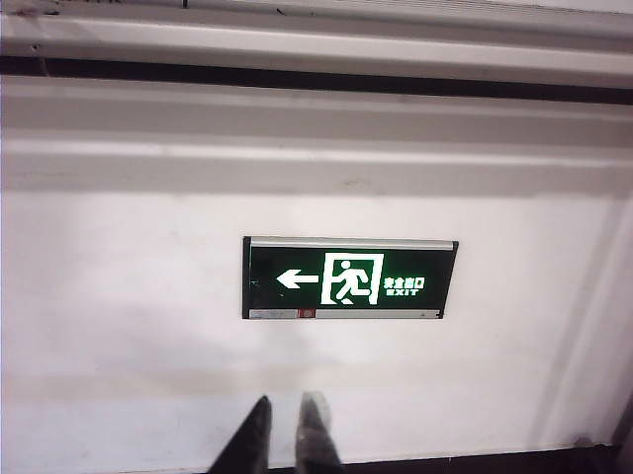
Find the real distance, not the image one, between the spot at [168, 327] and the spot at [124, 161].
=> 30.1 centimeters
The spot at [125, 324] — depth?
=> 78.3 centimeters
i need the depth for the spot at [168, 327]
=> 79.6 centimeters
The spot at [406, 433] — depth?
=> 100.1 centimeters
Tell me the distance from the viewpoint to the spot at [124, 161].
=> 67.0 centimeters
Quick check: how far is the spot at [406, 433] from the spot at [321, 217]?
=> 56.5 centimeters
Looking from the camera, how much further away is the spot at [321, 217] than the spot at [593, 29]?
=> 36.9 centimeters
